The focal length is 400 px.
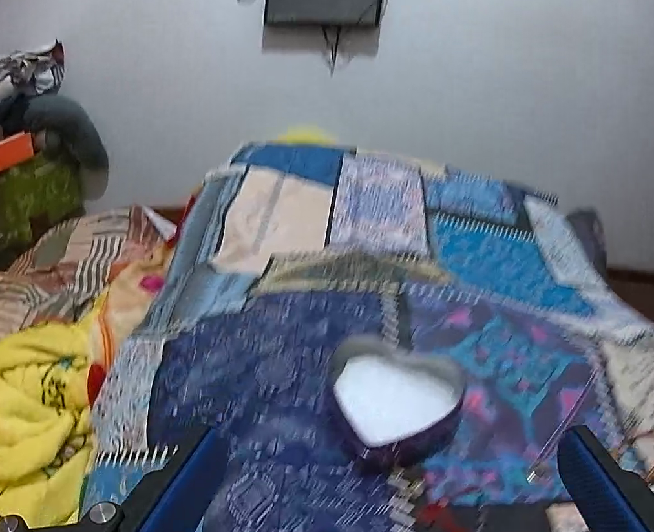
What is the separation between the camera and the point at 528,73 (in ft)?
4.114

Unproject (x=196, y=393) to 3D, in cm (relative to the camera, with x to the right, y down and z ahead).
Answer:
(-10.2, 9.4, 28.2)

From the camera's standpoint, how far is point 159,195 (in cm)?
157.3

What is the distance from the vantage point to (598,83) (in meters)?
1.221

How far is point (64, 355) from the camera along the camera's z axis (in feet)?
1.297

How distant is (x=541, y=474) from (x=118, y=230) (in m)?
1.017

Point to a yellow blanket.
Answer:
[8,417]

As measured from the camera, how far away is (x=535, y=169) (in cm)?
144.0

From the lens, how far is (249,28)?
4.119 feet

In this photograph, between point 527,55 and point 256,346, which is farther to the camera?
point 527,55

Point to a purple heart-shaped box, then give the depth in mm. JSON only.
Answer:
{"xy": [398, 401], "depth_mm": 256}

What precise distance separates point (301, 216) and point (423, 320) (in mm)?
370

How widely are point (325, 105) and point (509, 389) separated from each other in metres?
1.316

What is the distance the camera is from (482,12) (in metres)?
1.164

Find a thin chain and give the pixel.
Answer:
(565,423)

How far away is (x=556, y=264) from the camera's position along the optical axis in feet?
2.099

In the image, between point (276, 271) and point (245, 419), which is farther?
point (276, 271)

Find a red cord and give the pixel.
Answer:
(444, 514)

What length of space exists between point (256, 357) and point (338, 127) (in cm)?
126.8

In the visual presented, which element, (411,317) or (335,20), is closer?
(411,317)

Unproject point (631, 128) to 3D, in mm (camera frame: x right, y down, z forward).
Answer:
(1279, -664, 1283)
